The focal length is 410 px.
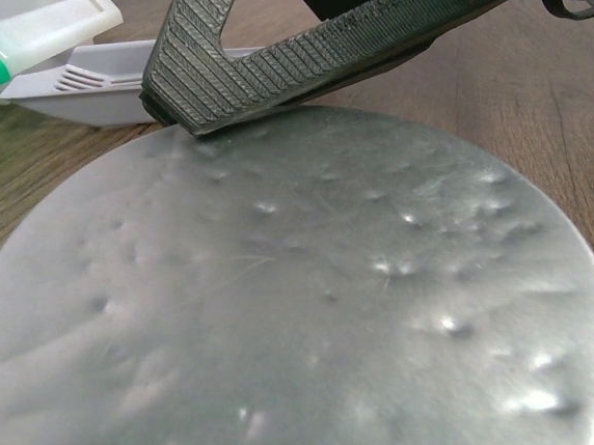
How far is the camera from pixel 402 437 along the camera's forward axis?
0.147ft

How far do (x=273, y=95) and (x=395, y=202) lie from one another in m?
0.032

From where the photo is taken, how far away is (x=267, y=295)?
2.24 inches

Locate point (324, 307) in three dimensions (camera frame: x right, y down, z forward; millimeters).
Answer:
(4, 12, 56)

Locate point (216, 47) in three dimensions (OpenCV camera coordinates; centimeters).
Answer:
(-1.5, -3.2, 7.5)

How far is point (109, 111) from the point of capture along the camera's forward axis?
219mm

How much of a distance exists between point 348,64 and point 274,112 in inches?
0.70

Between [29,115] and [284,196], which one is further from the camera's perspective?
[29,115]

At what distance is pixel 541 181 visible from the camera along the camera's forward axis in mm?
186

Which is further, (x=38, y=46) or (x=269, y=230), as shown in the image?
(x=38, y=46)

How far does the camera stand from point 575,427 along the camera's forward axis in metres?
0.045

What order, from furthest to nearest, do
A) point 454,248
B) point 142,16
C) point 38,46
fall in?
point 142,16
point 38,46
point 454,248

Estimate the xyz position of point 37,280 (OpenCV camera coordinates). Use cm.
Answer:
(-3.8, 0.8, 5.8)

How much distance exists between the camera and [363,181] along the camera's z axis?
7.1 cm

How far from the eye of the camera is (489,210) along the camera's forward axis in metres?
0.066

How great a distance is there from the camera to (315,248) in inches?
2.45

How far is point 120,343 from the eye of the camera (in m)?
0.052

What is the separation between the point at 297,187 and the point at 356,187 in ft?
0.033

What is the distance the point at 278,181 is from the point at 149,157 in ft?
0.084

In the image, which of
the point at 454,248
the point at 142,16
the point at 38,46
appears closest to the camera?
the point at 454,248

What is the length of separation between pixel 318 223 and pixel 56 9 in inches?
11.74

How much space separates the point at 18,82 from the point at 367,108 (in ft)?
0.651

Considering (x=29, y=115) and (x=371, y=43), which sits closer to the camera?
(x=371, y=43)
